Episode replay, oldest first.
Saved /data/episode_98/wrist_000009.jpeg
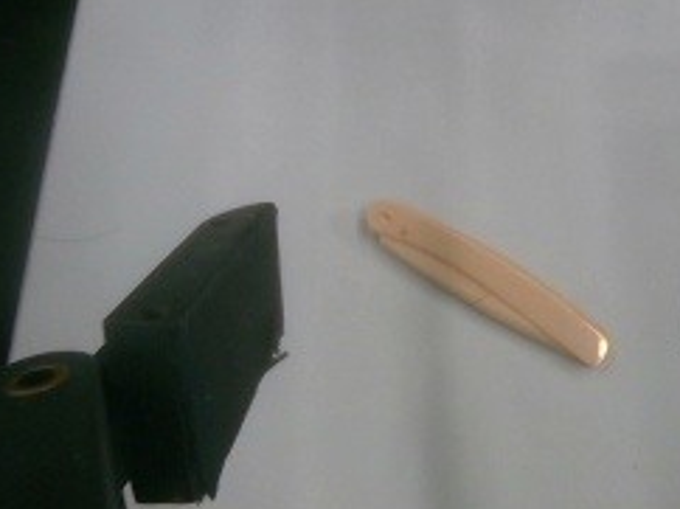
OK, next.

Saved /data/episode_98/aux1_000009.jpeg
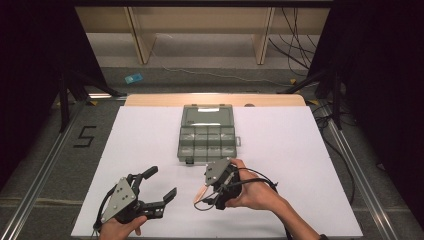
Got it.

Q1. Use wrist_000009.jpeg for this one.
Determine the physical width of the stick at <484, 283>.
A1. about 1.6 cm

